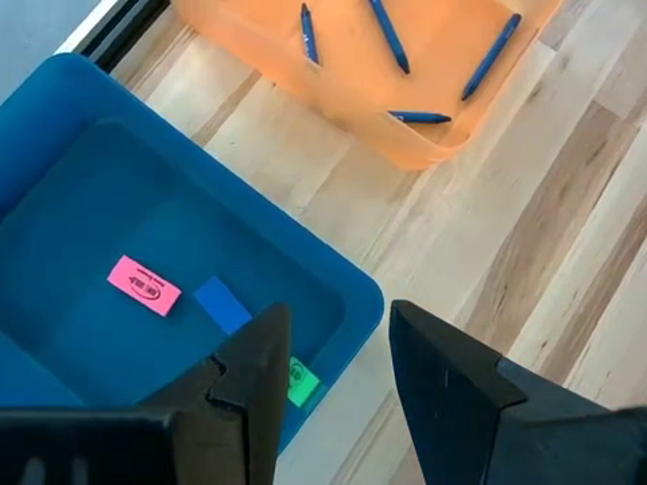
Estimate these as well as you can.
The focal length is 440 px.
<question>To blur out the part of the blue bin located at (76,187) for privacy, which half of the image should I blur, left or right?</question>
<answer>left</answer>
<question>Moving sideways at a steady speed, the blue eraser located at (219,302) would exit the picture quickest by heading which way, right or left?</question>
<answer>left</answer>
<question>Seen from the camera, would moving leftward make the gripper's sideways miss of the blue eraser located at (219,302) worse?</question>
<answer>no</answer>
